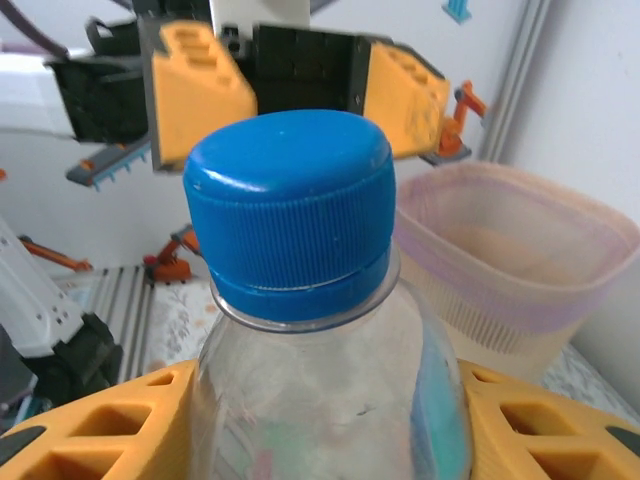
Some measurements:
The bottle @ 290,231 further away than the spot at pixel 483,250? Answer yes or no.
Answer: no
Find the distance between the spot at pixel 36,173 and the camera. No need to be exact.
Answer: 66 cm
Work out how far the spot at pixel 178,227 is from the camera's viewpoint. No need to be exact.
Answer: 78 cm
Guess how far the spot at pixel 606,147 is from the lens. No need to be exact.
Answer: 65 cm
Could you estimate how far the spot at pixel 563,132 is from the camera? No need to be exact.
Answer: 72 cm
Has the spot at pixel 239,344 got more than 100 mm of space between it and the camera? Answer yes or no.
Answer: no
